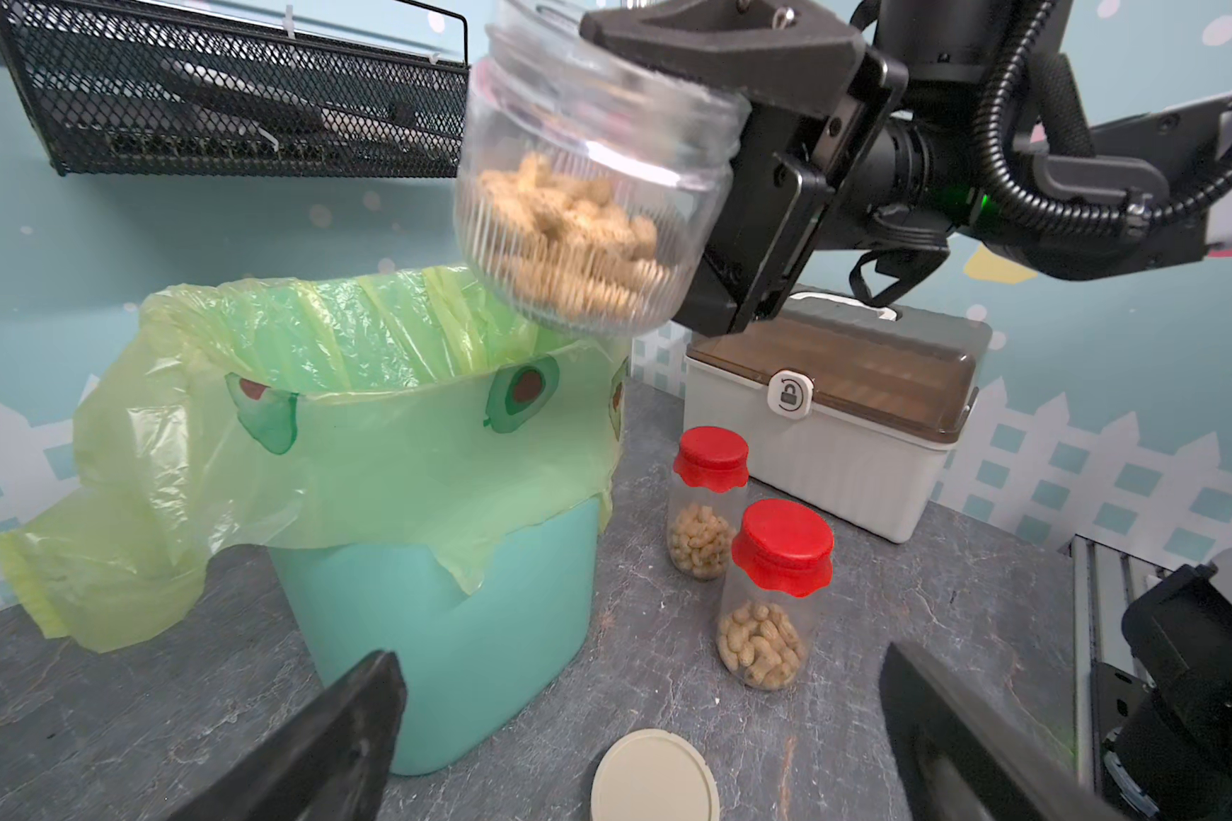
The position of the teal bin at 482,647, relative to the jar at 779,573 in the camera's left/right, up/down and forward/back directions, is 19 cm to the left, 3 cm down and 5 cm back.
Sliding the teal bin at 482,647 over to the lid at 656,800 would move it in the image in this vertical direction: down.
